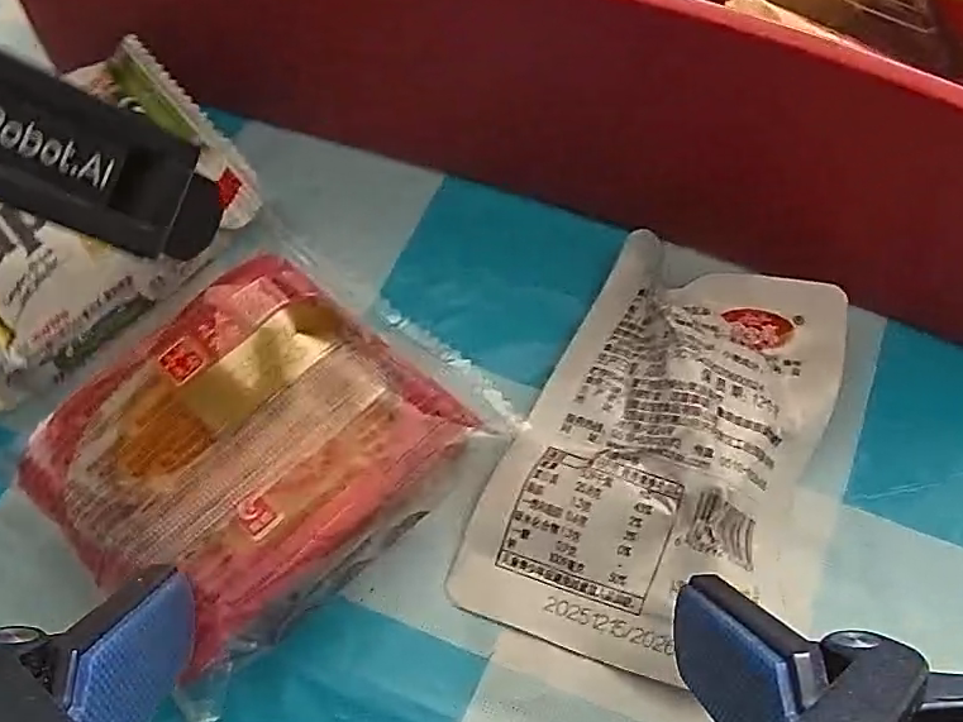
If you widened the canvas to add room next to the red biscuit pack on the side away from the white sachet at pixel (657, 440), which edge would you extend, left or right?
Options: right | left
left
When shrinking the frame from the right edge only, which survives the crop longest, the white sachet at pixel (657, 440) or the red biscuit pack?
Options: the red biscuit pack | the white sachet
the red biscuit pack
